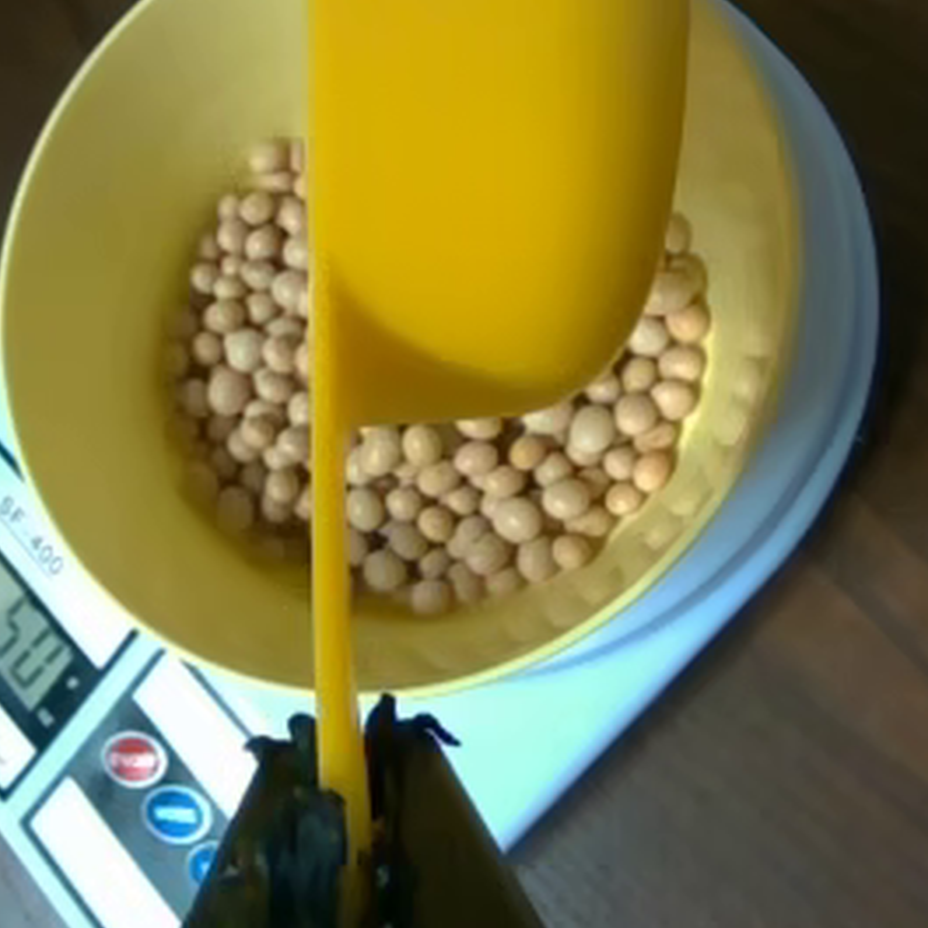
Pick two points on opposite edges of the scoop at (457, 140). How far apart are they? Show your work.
Actual size ≈ 3.3 cm
Endpoints: (309, 140), (677, 140)
Size in the image = 677 − 309 = 368 px
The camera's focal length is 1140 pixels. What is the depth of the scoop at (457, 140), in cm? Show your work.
Depth = focal length × actual size ÷ size in the image = 1140 × 3.3 ÷ 368 = 10.2 cm
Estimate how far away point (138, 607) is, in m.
0.164
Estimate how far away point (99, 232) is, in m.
0.192
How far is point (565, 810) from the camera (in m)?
0.218
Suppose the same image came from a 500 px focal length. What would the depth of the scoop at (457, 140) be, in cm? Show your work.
Depth = focal length × actual size ÷ size in the image = 500 × 3.3 ÷ 368 = 4.5 cm
